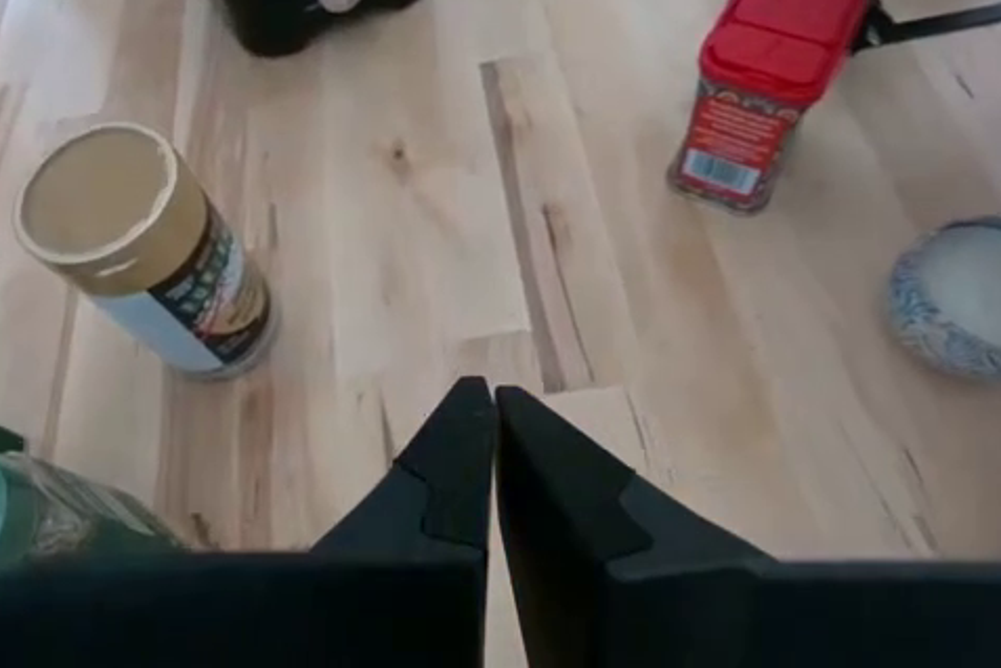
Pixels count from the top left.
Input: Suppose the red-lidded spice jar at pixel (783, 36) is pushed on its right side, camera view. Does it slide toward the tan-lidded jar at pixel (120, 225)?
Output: Yes.
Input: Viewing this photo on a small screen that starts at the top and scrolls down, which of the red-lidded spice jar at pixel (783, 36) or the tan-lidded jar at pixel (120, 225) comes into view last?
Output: The tan-lidded jar.
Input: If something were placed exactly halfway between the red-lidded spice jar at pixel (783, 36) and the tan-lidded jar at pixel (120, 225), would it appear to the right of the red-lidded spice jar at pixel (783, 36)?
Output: No.
